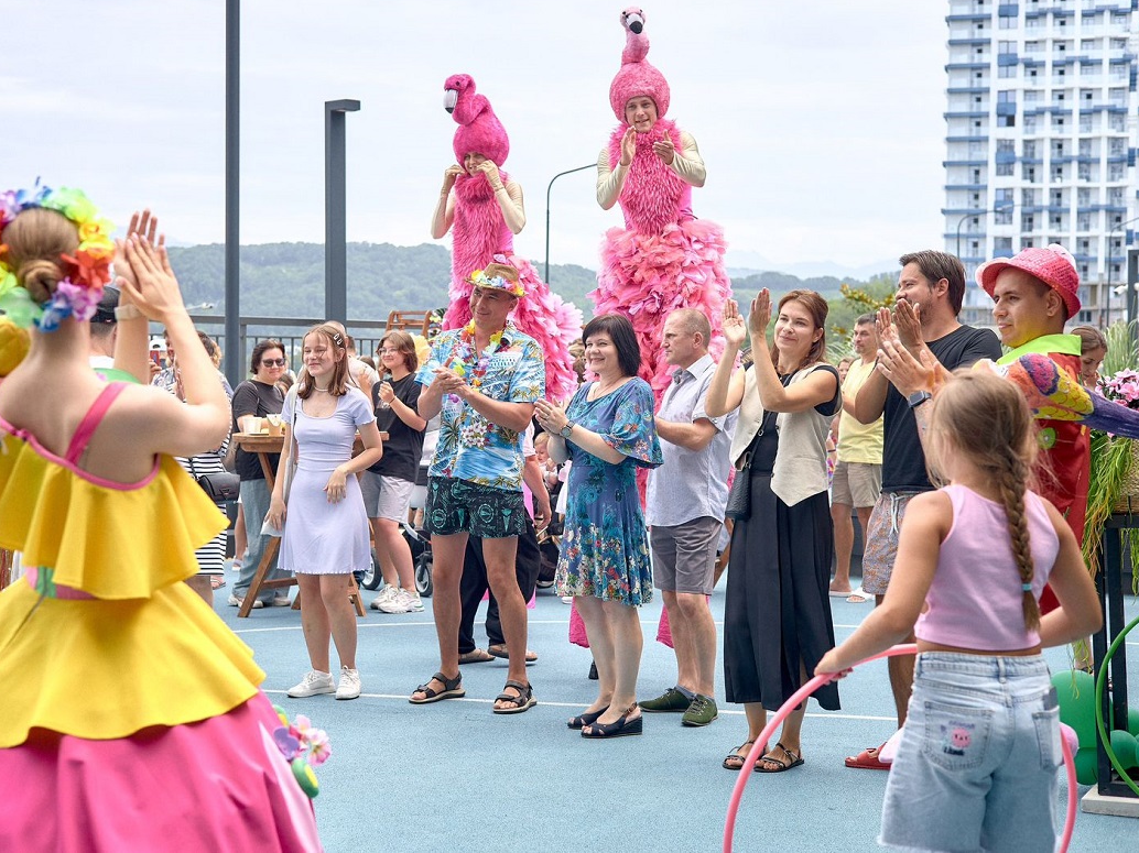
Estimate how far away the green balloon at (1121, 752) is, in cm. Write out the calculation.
Opposite edges: (1122, 729), (1126, 769)
Actual span ~ 13.8 cm
Apparent span = sqrt((1126 - 1122)**2 + (769 - 729)**2) = 40 px
Focal length ~ 1290 px
Distance from the camera = focal length * actual span / apparent span = 1290 * 13.8 / 40 = 445.1 cm
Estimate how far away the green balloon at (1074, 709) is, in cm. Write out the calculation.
Opposite edges: (1078, 670), (1081, 747)
Actual span ~ 27.3 cm
Apparent span = sqrt((1081 - 1078)**2 + (747 - 670)**2) = 77 px
Distance from the camera = focal length * actual span / apparent span = 1290 * 27.3 / 77 = 457.4 cm
